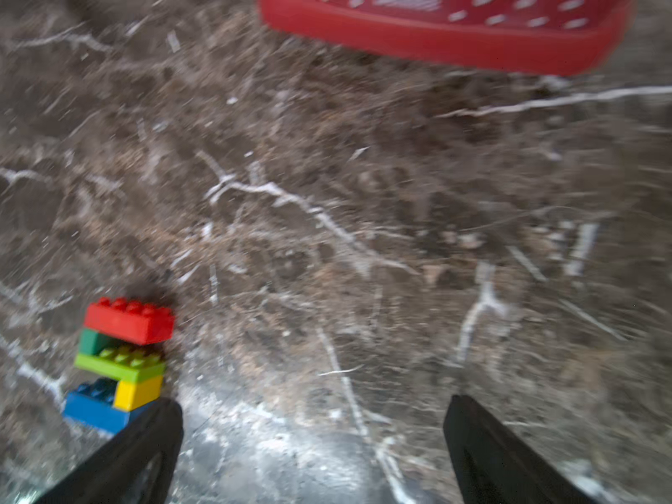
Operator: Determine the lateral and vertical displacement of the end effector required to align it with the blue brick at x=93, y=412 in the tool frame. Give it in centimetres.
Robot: 17.9 centimetres to the left, then 12.2 centimetres down
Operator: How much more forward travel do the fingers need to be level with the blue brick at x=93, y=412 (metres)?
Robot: 0.085 metres
